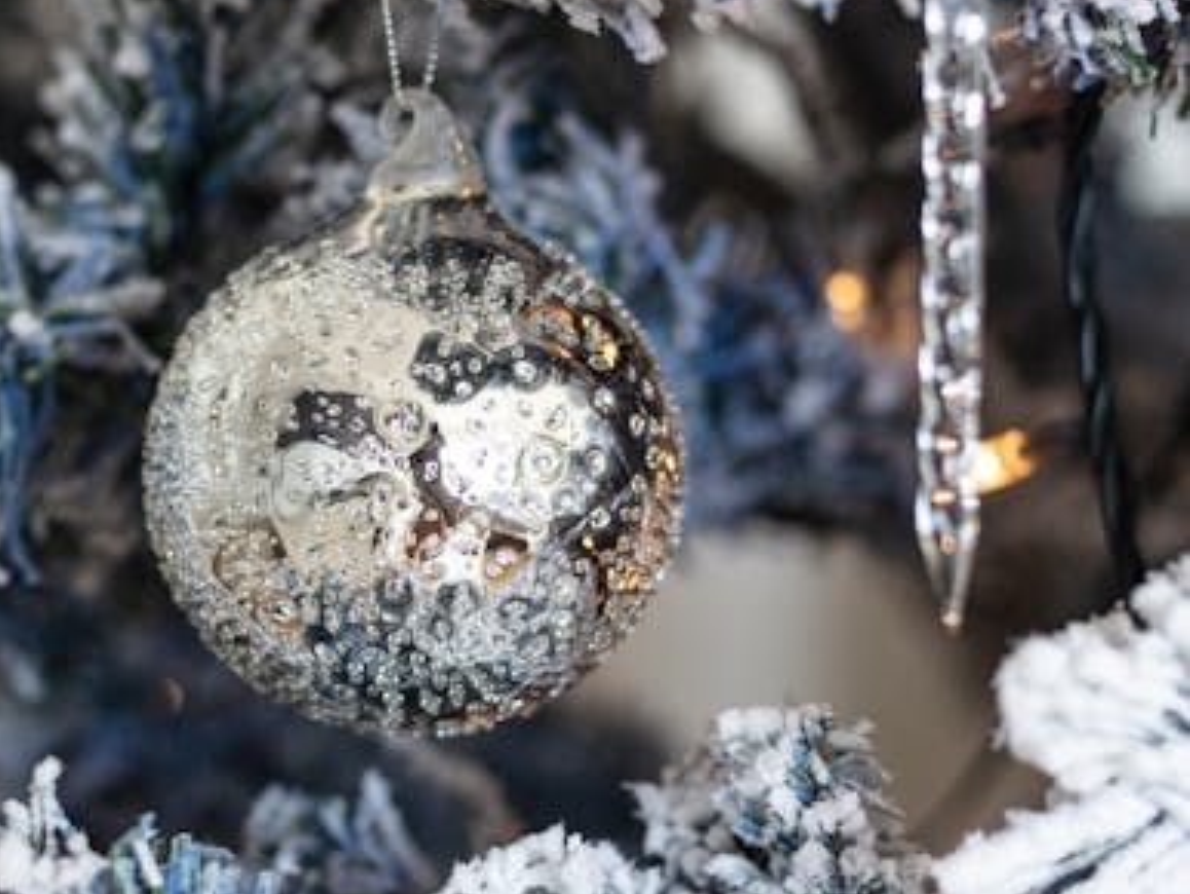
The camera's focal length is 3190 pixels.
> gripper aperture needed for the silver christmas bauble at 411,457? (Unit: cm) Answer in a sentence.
Side to side, the width of the silver christmas bauble at 411,457 is about 7.9 cm.
